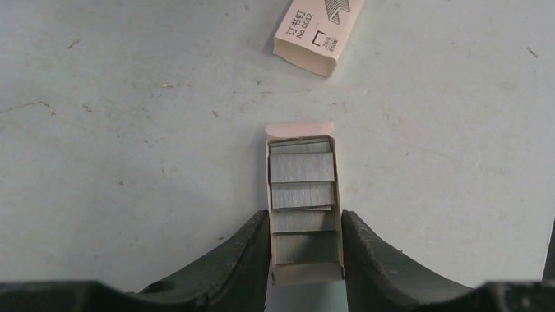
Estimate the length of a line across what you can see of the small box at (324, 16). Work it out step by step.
Real size ≈ 2.9 cm
Opposite edges: (292, 2), (351, 29)
Size in the image = √((351 - 292)² + (29 - 2)²) = 65 px
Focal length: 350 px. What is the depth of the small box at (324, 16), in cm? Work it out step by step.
Distance = focal length × real size / size in the image = 350 × 2.9 / 65 = 15.6 cm
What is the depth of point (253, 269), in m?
0.096
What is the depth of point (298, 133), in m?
0.152
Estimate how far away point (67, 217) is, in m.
0.158
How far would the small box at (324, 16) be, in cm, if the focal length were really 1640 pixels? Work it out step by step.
Distance = focal length × real size / size in the image = 1640 × 2.9 / 65 = 73.2 cm
